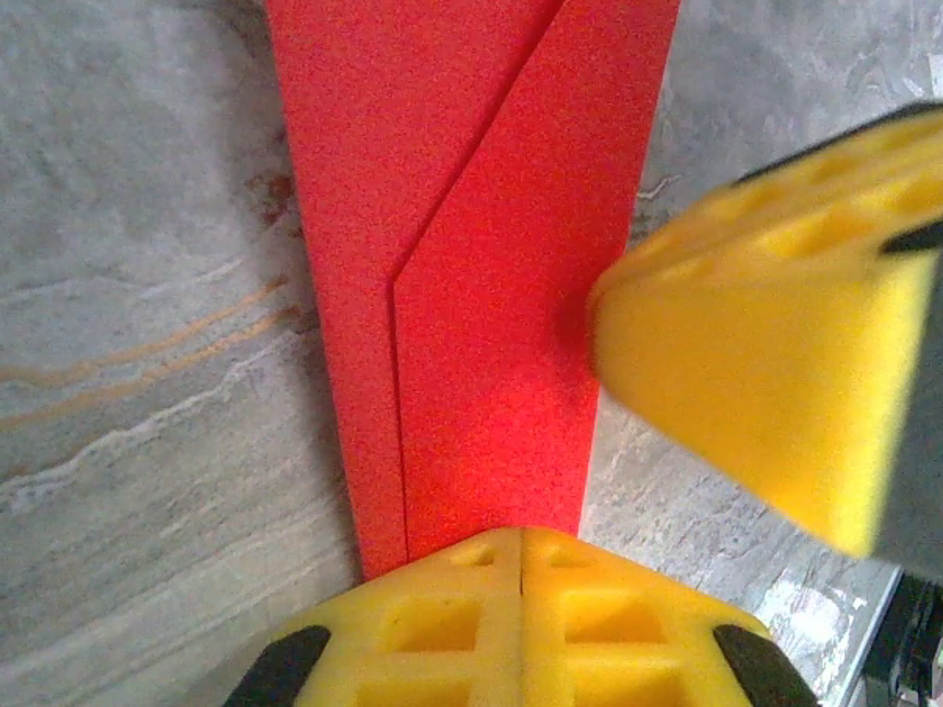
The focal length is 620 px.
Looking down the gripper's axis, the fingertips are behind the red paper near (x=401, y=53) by 0.006 metres.
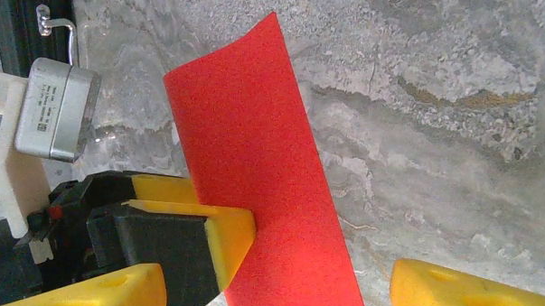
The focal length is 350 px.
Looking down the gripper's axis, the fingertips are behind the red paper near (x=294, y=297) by 0.062 metres.
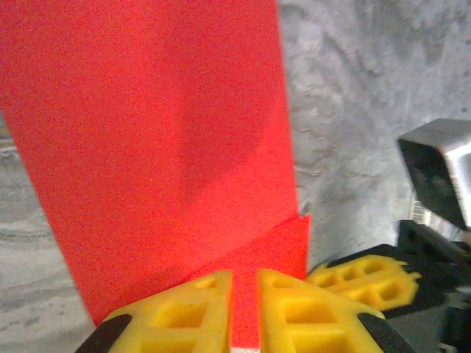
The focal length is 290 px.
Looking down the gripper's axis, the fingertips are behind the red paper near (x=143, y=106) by 0.018 metres.
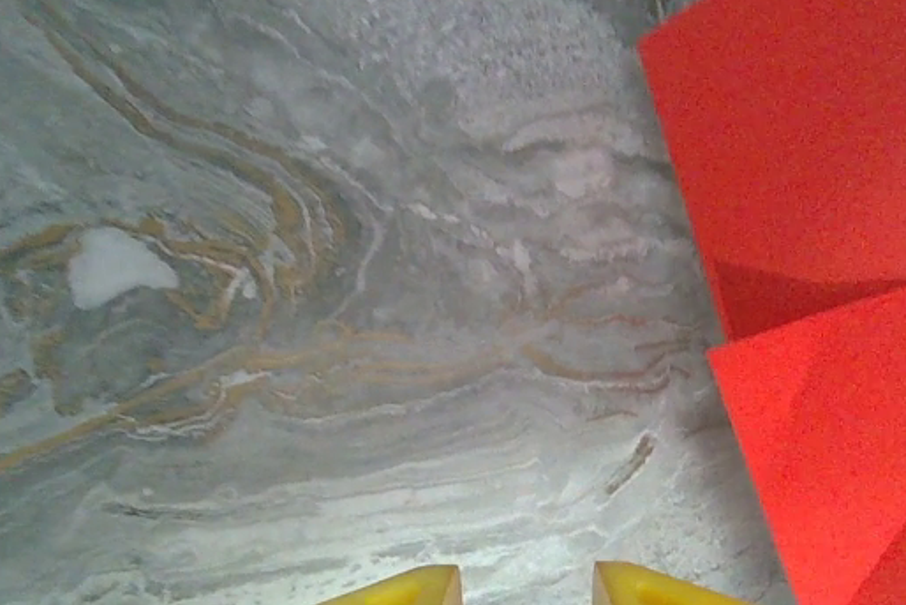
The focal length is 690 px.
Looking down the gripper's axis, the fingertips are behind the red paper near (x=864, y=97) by 0.129 metres.
